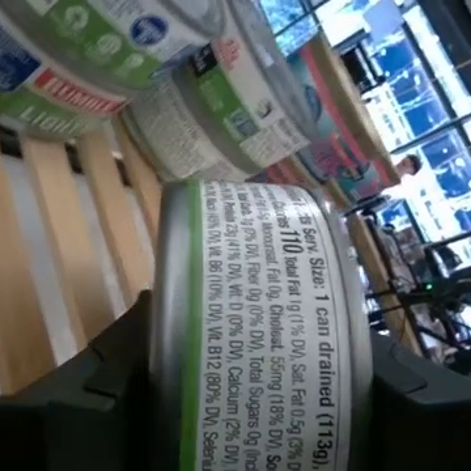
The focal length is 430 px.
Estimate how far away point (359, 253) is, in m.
1.792
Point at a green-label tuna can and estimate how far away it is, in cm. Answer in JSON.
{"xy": [262, 373], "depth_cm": 6.2}
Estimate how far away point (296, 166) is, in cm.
25.1
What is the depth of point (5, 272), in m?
0.110
